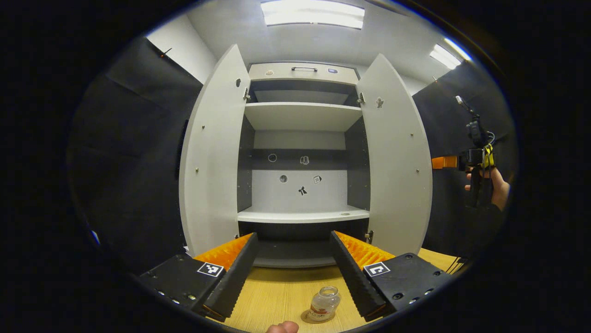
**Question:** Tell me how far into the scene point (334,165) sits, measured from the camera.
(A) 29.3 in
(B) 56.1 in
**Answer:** (A) 29.3 in

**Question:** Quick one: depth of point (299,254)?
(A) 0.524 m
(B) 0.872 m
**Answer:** (A) 0.524 m

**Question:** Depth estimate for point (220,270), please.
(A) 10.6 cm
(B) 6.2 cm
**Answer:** (B) 6.2 cm

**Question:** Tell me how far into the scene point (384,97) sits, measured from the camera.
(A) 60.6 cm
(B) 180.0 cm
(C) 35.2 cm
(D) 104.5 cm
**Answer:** (C) 35.2 cm

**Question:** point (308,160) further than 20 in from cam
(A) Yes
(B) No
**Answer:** (A) Yes

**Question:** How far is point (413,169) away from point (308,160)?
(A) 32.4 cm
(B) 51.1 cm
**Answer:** (B) 51.1 cm

